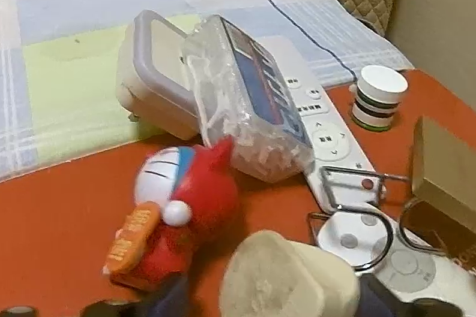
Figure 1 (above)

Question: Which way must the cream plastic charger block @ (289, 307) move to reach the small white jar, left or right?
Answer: right

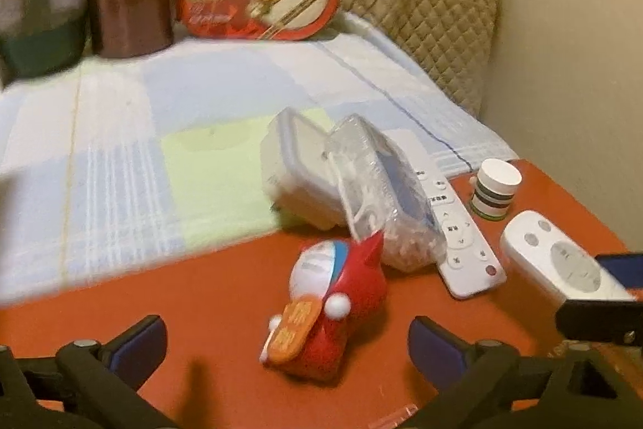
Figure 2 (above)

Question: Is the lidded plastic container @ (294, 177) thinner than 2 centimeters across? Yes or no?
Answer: no

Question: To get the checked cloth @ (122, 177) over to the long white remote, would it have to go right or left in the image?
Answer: right

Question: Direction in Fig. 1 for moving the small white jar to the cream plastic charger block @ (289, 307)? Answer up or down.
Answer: down

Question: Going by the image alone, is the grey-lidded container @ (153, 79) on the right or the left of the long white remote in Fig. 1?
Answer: left

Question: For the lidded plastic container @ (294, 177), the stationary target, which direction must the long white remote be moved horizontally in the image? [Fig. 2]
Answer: left

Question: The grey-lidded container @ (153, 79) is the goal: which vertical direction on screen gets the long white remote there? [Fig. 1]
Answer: up

